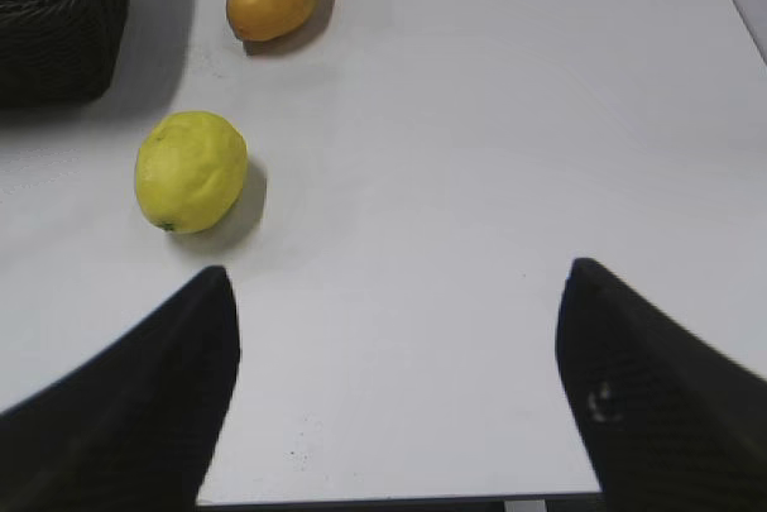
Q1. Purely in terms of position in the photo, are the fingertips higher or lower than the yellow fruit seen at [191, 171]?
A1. lower

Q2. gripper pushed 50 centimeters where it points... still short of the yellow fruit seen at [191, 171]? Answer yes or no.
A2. no

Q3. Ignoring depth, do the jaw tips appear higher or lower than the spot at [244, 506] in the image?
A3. higher

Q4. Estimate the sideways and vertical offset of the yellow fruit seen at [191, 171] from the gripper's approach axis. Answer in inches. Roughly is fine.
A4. left 5 inches and down 3 inches

